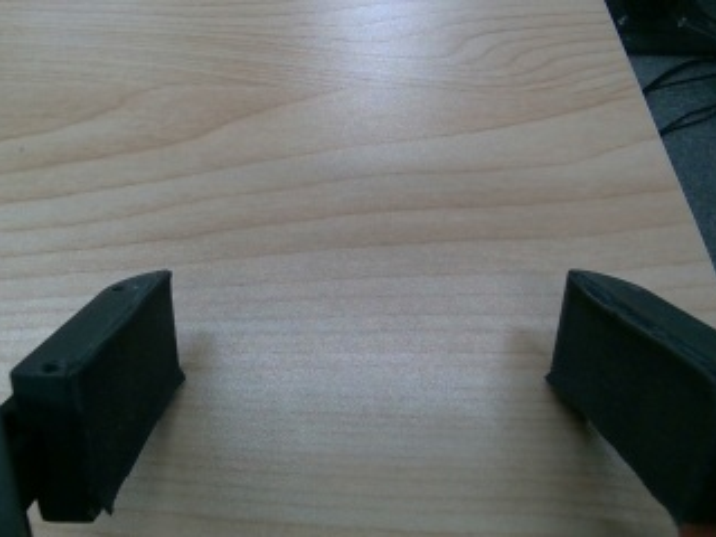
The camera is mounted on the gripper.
For the spot at pixel (157, 482) versus the spot at pixel (19, 54), closer to the camera is the spot at pixel (157, 482).
Straight-line distance, the spot at pixel (542, 52) to the spot at pixel (240, 305): 12.2 cm.
Along the camera's viewing axis, the spot at pixel (240, 305) is 11.0 cm out.
